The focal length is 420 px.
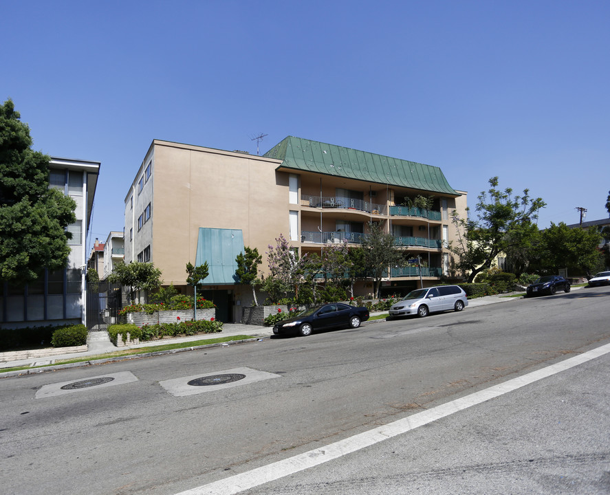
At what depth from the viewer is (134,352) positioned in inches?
589

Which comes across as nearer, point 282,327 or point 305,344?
point 305,344

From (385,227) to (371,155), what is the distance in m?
5.63

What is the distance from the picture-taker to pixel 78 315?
1905cm

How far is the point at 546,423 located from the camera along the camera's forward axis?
16.5 feet

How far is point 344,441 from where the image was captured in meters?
4.81

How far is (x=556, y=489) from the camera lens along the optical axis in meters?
3.52

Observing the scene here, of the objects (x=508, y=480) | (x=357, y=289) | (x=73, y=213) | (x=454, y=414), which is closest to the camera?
(x=508, y=480)

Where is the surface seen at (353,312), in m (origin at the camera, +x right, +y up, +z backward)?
(2.25, -3.00, -19.55)

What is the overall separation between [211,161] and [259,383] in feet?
63.9

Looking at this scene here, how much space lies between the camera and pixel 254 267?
79.8 feet

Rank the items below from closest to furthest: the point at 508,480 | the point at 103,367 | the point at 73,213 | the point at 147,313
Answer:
the point at 508,480 < the point at 103,367 < the point at 73,213 < the point at 147,313

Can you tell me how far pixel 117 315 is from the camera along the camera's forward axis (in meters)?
24.0

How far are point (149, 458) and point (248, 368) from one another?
494 cm

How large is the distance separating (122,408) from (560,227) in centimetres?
4428

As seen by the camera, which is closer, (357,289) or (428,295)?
(428,295)

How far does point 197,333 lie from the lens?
67.3 ft

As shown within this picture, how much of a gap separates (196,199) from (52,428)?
64.0 ft

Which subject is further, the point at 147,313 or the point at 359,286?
the point at 359,286

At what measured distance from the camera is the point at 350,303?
24.5 meters

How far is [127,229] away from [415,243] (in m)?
23.7

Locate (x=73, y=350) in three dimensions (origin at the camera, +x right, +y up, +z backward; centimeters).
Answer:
(-909, -403, -1661)

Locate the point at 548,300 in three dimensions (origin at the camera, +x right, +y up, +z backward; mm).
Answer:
(13159, -2881, -22891)
